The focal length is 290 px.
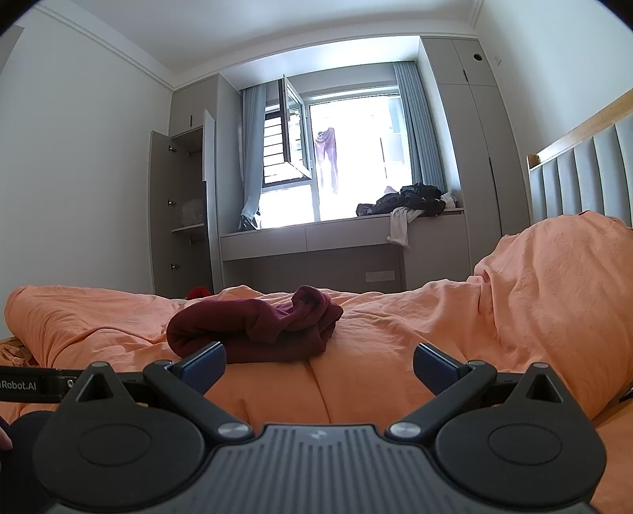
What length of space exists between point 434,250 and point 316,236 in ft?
2.733

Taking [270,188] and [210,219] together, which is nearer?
[210,219]

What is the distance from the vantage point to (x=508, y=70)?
1413 millimetres

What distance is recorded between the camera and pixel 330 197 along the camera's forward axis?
2.838 metres

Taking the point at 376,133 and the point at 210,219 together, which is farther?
the point at 376,133

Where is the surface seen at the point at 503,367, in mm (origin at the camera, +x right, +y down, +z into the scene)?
(238, 124, 310)

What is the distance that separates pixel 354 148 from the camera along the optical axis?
280.6cm

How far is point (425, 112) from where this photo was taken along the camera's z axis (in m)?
2.217

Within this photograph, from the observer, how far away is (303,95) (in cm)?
256.5

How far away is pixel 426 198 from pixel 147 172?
219.9 cm

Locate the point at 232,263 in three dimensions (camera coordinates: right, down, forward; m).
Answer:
(-0.712, -0.071, 2.338)

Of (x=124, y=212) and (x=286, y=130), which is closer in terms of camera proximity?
(x=124, y=212)

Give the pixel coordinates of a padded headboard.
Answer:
(585, 178)

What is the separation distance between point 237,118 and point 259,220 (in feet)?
3.548

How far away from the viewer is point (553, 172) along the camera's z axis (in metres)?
1.006

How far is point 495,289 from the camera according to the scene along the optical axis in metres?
0.492

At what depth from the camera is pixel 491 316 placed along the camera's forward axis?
0.437 m

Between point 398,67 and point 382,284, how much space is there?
2094 millimetres
